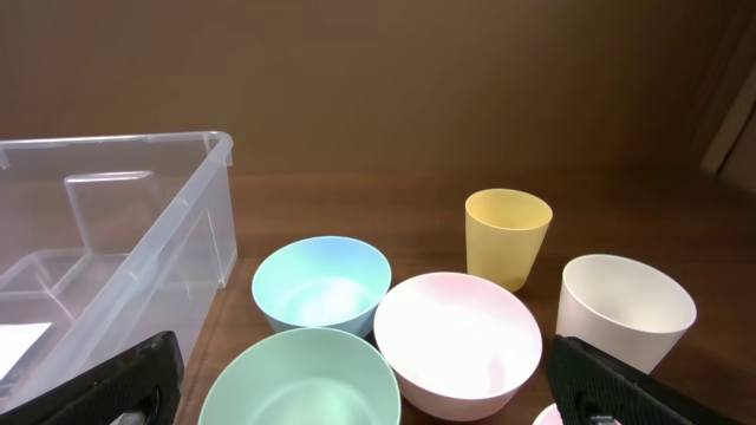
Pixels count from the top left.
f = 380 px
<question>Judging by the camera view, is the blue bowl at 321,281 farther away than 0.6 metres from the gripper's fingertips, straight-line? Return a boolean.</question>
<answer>False</answer>
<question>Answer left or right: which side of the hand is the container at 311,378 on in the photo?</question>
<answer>left</answer>
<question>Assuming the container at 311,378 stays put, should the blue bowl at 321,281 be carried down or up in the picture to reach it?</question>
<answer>down</answer>
